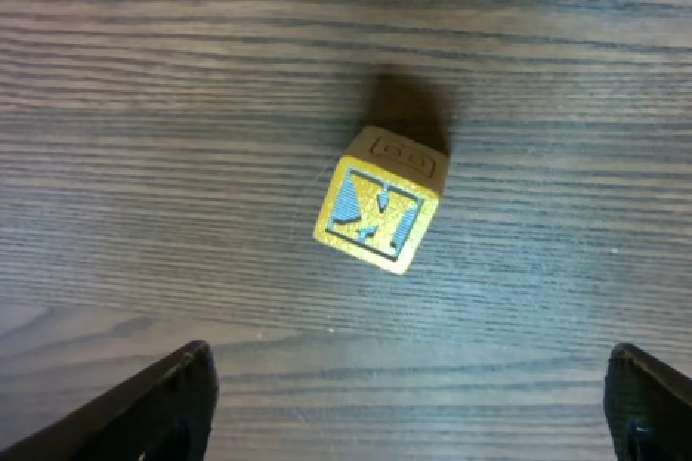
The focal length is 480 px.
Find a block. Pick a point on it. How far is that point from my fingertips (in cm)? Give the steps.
Where the fingertips would meet: at (407, 369), depth ≈ 9.5 cm
Block: at (388, 182), depth ≈ 13.0 cm
Forward = object depth − fingertip depth = 13.0 − 9.5 = 3.5 cm
Right of the fingertips ≈ -0.5 cm
Down from the fingertips ≈ -3.8 cm
Straight-line distance = √(forward² + right² + down²) = √(3.5² + (-0.5)² + (-3.8)²) = 5.2 cm
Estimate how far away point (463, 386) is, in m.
0.195
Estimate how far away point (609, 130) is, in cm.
14.5
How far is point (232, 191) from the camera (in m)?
0.175
